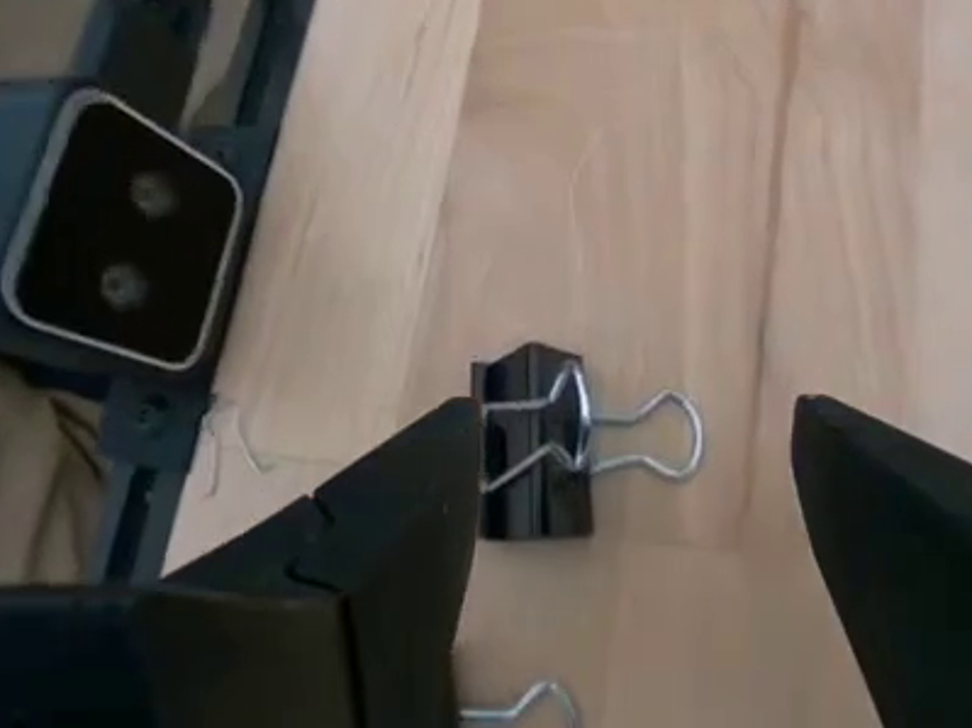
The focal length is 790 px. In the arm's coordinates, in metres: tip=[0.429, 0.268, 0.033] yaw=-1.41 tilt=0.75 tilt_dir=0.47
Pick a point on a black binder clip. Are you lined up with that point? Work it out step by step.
Black binder clip: pixel (537, 451)
Going straight down, the gripper lands at: (667, 458)
Error right in the image ≈ -0.021 m
Error up in the image ≈ 0.000 m
Image right, in the arm's axes = (cos(yaw), sin(yaw)) = (cos(-1.41), sin(-1.41)) = (0.160, -0.987)
Image up, in the arm's axes = (-sin(yaw), cos(yaw)) = (0.987, 0.160)
Move = error right · image right + error up · image up = -0.021 · (0.160, -0.987) + 0.000 · (0.987, 0.160) = (-0.003, 0.021) m
New position = tip + move = (0.429, 0.268) + (-0.003, 0.021) = (0.426, 0.289) m
Distance to move = √((-0.003)² + 0.021²) = 0.021 m
Lined up (within 0.02 m)? 0.021 ≥ 0.02, so no
